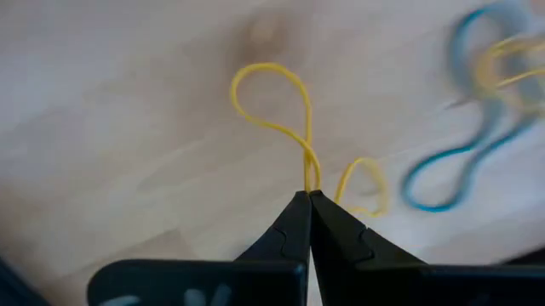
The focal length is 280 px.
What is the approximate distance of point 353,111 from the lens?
0.156 metres

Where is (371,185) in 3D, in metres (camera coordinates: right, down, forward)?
(0.061, 0.019, 0.175)

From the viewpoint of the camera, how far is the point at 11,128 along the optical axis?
0.466 feet

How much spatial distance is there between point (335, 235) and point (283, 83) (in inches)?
3.84

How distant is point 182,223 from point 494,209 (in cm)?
21.2

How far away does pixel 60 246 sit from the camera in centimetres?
17.0

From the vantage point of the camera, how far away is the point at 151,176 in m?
0.159

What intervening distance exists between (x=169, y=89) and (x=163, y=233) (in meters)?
0.090

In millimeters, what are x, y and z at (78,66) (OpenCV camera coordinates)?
(-97, -44, 135)

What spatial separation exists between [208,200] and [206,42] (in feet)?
0.294

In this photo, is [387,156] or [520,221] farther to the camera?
[520,221]

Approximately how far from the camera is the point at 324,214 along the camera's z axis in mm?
82

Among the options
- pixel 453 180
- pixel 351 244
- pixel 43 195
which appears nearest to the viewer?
pixel 351 244

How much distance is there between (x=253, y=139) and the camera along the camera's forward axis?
0.514 ft

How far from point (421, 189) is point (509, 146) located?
0.198 ft

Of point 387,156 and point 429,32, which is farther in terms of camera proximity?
point 387,156

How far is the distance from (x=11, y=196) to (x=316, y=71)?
18.5cm

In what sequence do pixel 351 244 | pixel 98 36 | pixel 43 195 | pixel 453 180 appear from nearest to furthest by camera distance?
1. pixel 351 244
2. pixel 98 36
3. pixel 43 195
4. pixel 453 180

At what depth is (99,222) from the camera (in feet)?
0.546

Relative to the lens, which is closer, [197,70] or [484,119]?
[197,70]

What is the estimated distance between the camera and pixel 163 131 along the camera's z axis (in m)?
0.150

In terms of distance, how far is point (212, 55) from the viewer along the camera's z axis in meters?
0.139

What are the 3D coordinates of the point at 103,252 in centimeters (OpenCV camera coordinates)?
(-10.9, 6.2, 17.4)
